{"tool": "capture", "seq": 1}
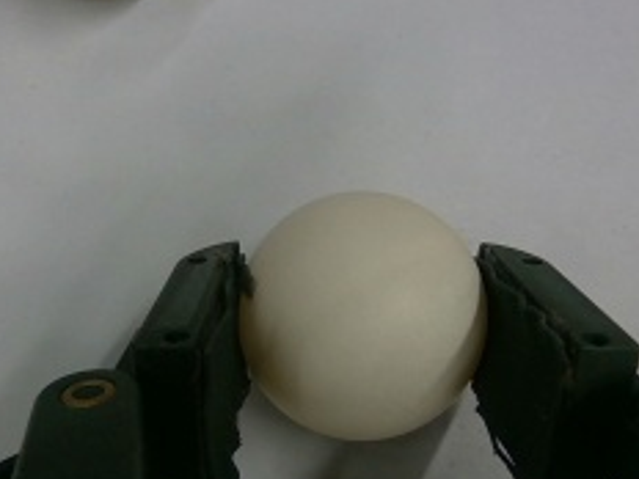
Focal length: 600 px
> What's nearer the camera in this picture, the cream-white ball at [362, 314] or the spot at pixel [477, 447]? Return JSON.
{"value": "cream-white ball at [362, 314]"}
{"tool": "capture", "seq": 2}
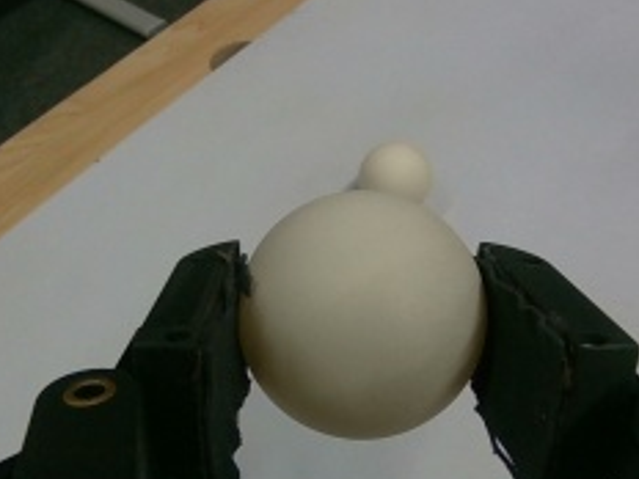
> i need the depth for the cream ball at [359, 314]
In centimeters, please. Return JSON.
{"value_cm": 7.5}
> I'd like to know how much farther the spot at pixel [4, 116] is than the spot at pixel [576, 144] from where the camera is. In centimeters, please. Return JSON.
{"value_cm": 105.9}
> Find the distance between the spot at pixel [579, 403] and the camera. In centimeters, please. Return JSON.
{"value_cm": 6.3}
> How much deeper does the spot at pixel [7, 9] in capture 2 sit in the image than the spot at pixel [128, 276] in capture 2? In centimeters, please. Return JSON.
{"value_cm": 139.5}
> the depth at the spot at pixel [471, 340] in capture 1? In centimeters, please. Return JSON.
{"value_cm": 7.8}
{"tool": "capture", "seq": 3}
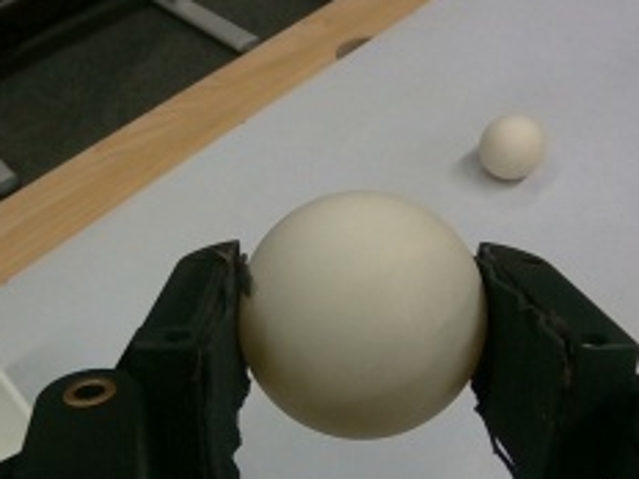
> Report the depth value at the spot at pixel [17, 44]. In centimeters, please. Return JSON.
{"value_cm": 182.2}
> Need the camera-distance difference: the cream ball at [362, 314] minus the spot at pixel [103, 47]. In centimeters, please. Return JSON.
{"value_cm": -169.7}
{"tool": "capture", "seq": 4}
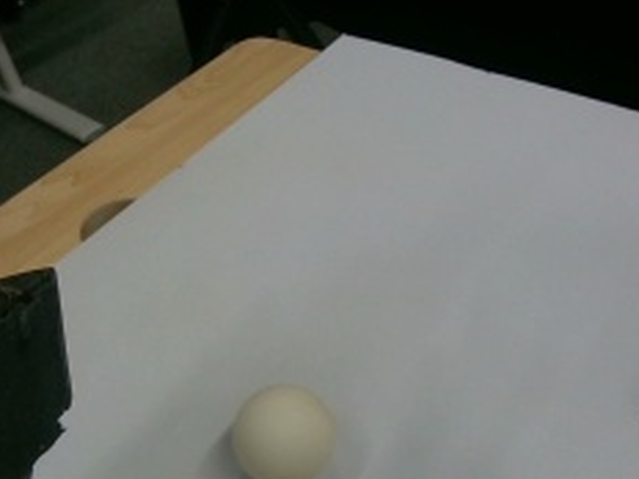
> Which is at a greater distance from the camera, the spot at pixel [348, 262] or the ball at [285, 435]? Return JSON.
{"value": "spot at pixel [348, 262]"}
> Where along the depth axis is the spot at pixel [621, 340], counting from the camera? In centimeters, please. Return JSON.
{"value_cm": 28.0}
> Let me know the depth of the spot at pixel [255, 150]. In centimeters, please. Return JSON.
{"value_cm": 39.5}
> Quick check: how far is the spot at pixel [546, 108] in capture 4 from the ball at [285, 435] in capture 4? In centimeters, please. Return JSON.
{"value_cm": 30.6}
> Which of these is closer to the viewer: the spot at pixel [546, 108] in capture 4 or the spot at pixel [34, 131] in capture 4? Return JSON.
{"value": "spot at pixel [546, 108] in capture 4"}
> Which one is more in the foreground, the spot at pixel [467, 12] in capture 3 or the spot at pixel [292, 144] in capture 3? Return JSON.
{"value": "spot at pixel [292, 144] in capture 3"}
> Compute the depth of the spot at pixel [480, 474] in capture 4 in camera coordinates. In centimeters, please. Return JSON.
{"value_cm": 23.7}
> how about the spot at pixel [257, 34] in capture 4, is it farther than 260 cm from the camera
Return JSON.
{"value": false}
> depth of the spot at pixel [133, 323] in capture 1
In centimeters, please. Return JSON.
{"value_cm": 11.6}
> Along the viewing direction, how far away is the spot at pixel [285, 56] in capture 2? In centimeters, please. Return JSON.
{"value_cm": 44.3}
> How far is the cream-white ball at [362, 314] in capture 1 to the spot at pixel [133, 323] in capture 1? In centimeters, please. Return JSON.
{"value_cm": 6.1}
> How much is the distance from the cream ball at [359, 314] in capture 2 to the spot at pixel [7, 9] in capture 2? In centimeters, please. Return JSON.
{"value_cm": 199.4}
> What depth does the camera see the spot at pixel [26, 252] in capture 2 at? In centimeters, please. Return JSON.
{"value_cm": 34.3}
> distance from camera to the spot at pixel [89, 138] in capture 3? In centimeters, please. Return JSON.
{"value_cm": 149.8}
